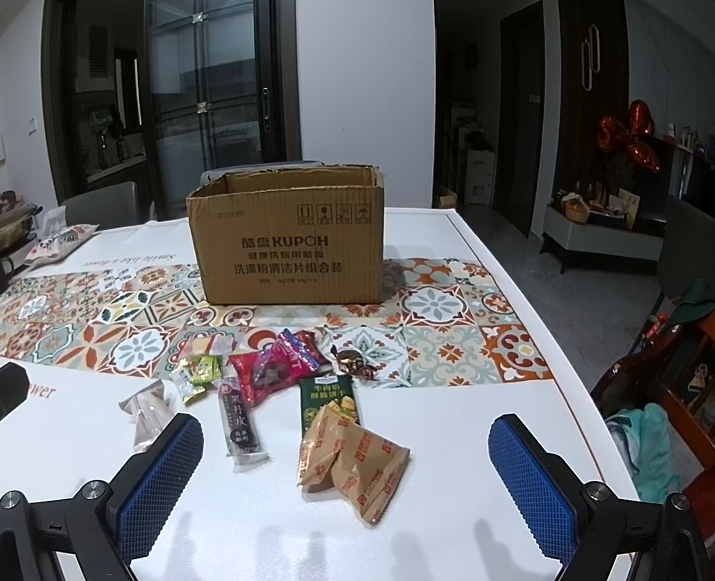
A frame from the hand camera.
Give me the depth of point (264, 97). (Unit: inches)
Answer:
Estimated at 55.3 inches.
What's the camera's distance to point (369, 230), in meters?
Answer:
Somewhere near 0.385 meters.
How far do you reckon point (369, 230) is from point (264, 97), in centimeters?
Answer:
About 139.3 centimeters, straight-line.
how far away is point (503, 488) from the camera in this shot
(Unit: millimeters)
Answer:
Depth: 215 millimeters.
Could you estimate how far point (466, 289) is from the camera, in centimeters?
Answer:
Maybe 47.1 centimeters.
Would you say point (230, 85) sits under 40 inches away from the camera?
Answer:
No.
